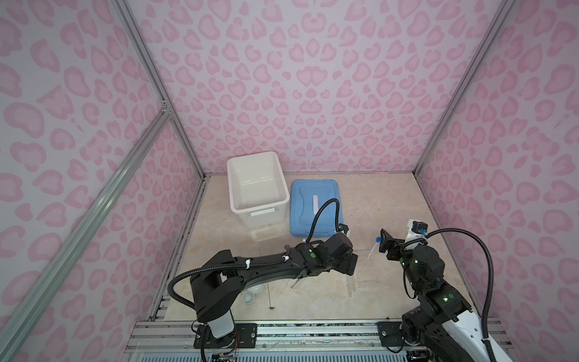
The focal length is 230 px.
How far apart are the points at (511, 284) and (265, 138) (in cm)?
108.9
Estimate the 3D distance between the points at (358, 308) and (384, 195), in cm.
56.7
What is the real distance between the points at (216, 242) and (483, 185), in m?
1.081
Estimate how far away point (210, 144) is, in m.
1.115
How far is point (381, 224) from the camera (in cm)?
103.5
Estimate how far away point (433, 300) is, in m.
0.538
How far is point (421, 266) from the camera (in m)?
0.552
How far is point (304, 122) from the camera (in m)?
1.043
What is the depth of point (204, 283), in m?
0.465
